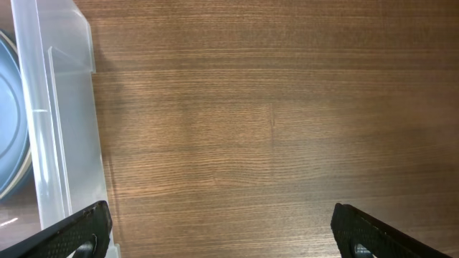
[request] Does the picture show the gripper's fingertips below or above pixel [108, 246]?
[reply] above
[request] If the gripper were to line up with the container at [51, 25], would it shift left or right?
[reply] left
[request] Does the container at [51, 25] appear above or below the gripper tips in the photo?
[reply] above
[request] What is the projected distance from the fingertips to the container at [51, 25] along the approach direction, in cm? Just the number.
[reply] 10.9
